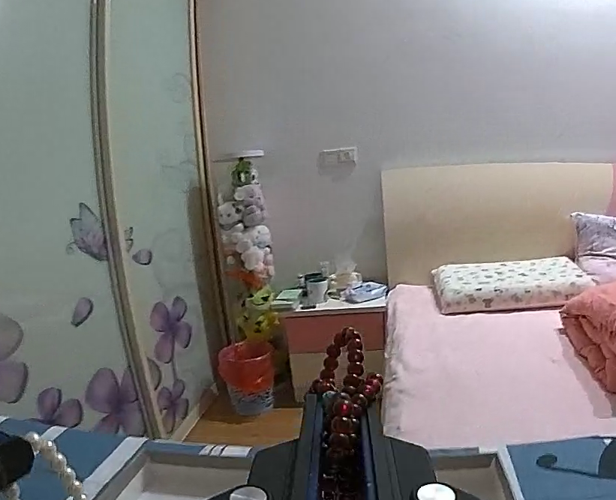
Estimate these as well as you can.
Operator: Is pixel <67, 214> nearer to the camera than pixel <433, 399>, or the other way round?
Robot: Pixel <433, 399>.
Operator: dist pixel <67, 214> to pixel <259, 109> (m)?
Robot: 1.21 m.
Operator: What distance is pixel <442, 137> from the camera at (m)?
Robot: 2.10 m.
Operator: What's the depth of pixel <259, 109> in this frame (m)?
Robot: 2.25 m.
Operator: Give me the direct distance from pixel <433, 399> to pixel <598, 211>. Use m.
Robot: 1.46 m.
